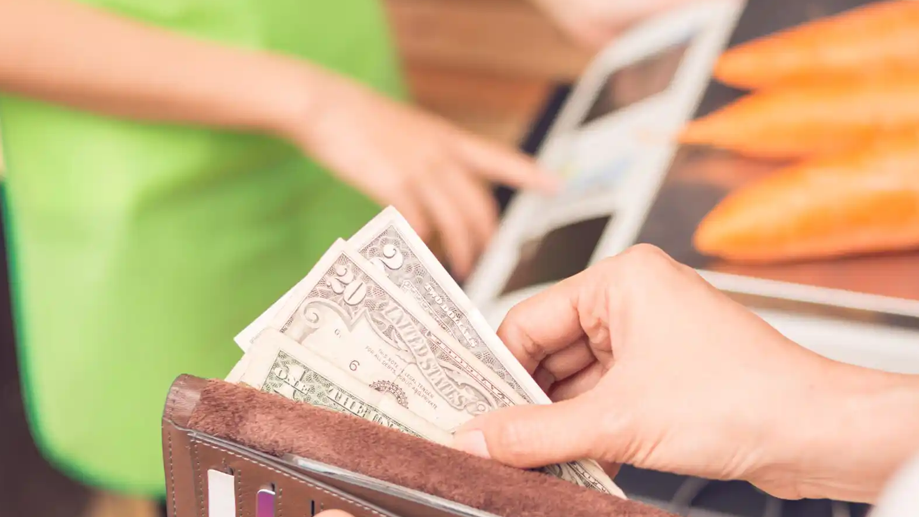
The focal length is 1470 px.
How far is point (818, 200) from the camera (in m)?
0.633
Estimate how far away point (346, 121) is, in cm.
66.3
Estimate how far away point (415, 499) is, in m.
0.443
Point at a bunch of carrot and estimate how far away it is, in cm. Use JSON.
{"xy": [898, 129], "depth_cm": 67.4}
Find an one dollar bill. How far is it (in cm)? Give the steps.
Location: (452, 314)
Edge pixels: (370, 222), (616, 491)
Size in pixels = √((616 − 370)² + (491 − 222)²) = 365 px
Physical size ≈ 12.5 cm
Distance = focal length × physical size / size in pixels = 1470 × 12.5 / 365 = 50.3 cm
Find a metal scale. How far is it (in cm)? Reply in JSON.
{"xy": [814, 304], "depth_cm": 60.3}
